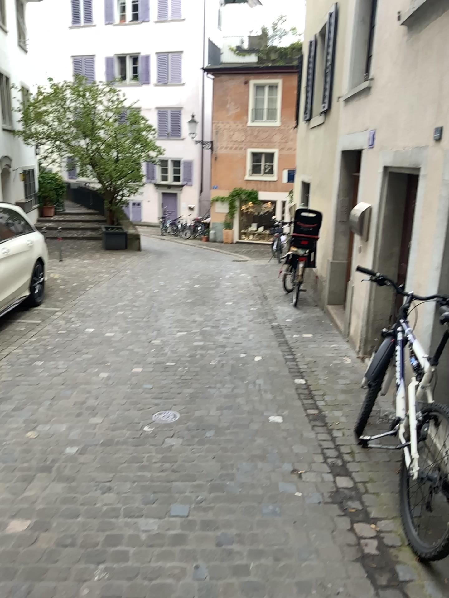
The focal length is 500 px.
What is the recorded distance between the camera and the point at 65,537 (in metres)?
2.23

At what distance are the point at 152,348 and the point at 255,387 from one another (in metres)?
1.40

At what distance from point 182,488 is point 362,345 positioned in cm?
268

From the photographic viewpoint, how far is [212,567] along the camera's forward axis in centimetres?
206

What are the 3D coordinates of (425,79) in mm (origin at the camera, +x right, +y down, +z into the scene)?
(1424, -1503, 3504)

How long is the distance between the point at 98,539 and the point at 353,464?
146cm

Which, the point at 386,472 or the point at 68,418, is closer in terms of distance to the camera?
the point at 386,472

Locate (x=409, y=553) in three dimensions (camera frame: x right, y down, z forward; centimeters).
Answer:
(80, 113, 215)

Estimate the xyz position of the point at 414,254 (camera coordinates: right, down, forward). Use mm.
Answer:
(1547, -307, 4039)

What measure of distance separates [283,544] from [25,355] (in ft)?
10.8

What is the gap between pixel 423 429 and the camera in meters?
2.48

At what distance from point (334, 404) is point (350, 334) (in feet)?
4.61

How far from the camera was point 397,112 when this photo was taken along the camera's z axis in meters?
3.67

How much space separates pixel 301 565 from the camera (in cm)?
207

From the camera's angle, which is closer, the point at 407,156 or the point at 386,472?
the point at 386,472

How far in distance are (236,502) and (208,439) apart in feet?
2.25

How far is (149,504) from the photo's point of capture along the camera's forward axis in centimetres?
247

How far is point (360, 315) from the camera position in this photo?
4805mm

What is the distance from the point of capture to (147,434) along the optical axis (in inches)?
126

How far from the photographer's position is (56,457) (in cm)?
291
